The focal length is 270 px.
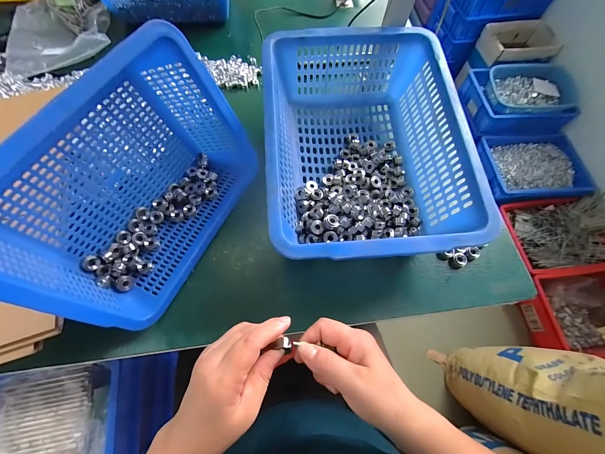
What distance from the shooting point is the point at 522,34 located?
4.807 ft

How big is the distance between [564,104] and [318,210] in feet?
5.26

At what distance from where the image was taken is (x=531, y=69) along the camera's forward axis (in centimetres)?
133.3

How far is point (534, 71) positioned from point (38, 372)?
2.21 m

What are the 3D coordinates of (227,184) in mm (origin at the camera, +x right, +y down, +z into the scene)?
(-124, -71, 439)

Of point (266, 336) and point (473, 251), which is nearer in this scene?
point (266, 336)

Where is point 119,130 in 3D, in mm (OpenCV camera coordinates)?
(-244, -129, 355)

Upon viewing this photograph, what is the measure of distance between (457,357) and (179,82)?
3.995 feet

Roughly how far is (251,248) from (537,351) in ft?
3.10

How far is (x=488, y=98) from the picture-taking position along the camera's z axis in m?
1.29

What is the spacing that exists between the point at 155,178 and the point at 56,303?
0.21 metres

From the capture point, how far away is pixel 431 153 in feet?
1.33

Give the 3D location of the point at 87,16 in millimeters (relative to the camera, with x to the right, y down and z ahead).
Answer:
(-468, -458, 581)

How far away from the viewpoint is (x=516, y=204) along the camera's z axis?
4.105ft

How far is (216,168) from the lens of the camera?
0.46 meters

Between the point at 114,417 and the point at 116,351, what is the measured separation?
0.40 metres

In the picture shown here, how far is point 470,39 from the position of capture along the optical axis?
142.5 centimetres

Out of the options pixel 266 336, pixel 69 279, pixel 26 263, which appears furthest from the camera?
pixel 69 279

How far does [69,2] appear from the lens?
1.814 feet

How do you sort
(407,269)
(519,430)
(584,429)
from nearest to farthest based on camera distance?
1. (407,269)
2. (584,429)
3. (519,430)

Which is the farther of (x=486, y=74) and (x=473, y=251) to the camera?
(x=486, y=74)

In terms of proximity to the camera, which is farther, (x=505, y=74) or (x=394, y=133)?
(x=505, y=74)

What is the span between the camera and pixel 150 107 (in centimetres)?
37.8
